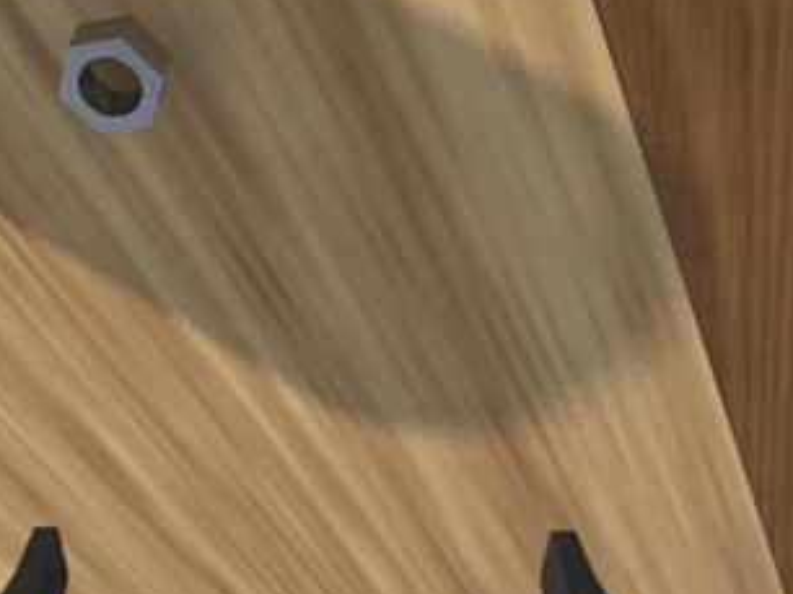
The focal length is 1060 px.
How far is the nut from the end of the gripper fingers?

Approximately 9.1 centimetres

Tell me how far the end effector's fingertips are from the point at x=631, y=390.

Approximately 11.5 centimetres

